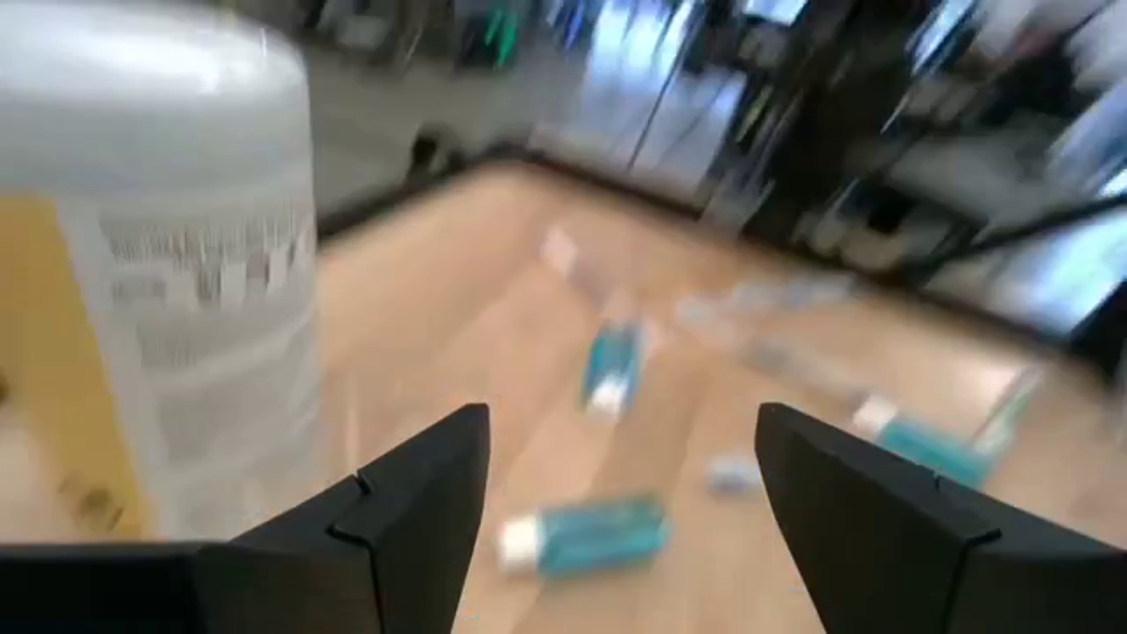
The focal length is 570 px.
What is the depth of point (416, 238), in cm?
53.2
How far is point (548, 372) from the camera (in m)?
0.414
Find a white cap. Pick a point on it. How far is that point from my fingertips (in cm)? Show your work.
Where the fingertips would meet: at (621, 422), depth ~ 11.0 cm
White cap: at (522, 530), depth ~ 28.4 cm
Ahead = object depth - fingertip depth = 28.4 - 11.0 = 17.4 cm
Right of the fingertips ~ -3.3 cm
Down from the fingertips ~ 8.5 cm
Straight-line distance = sqrt(ahead**2 + right**2 + down**2) = sqrt(17.4**2 + (-3.3)**2 + 8.5**2) = 19.6 cm
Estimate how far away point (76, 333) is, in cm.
16.7
